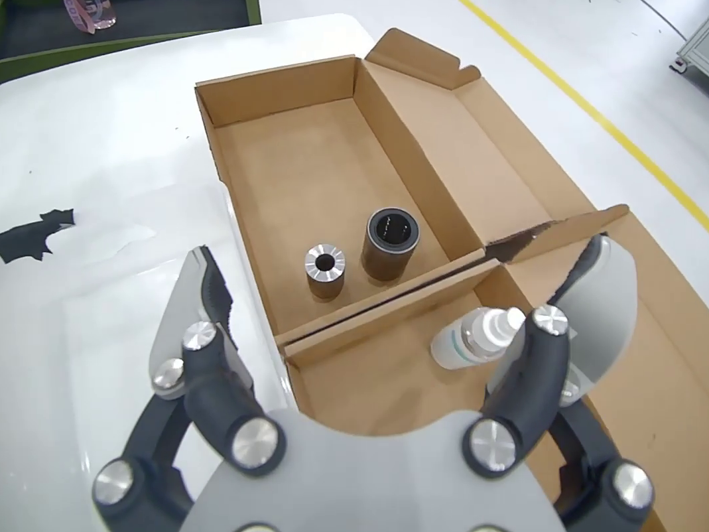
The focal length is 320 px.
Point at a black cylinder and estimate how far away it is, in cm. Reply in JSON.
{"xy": [390, 245], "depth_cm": 28.7}
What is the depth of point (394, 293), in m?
0.275
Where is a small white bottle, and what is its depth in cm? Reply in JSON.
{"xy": [471, 342], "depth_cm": 23.3}
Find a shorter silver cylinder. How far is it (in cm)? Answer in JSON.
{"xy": [326, 273], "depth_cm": 29.1}
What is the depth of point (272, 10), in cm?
164.7
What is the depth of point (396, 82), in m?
0.438
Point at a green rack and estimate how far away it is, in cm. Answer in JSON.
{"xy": [121, 0], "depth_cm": 83.9}
